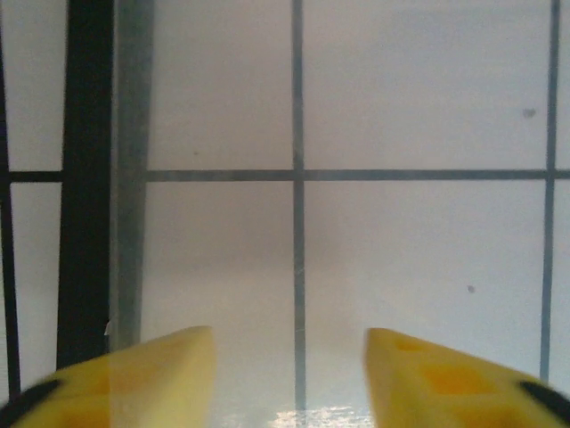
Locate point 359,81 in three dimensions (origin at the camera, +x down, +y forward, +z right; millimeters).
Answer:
(-49, 127, 28)

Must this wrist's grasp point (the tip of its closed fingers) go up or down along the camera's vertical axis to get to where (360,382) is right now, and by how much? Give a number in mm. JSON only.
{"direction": "down", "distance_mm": 29}

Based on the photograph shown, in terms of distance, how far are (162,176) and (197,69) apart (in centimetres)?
3.9

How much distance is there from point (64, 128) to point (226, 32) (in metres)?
0.064

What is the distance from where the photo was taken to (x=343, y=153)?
0.128 metres

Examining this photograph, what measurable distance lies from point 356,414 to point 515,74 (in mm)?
143

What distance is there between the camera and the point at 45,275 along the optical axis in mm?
121

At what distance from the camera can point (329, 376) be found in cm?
13.3

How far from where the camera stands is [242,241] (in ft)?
0.415

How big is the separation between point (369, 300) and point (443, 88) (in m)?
0.084

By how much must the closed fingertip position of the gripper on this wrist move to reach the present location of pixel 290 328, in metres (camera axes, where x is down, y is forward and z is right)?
(0.007, 0.036, 0.001)

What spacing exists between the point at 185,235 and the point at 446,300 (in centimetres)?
10.2

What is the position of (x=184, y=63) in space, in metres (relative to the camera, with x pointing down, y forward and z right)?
(-0.053, 0.121, -0.034)

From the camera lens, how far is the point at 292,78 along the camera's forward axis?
0.410ft

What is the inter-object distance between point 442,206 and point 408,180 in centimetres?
1.7

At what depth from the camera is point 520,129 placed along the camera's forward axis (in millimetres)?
134

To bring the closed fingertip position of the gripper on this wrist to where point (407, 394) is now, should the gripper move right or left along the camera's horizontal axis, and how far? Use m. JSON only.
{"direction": "right", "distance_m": 0.022}

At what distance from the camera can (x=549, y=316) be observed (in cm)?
14.0

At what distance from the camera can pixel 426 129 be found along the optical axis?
13.1cm

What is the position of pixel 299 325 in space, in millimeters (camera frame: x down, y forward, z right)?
(40, 130, 6)

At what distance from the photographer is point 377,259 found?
132 millimetres

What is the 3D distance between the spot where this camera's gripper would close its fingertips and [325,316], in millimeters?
40
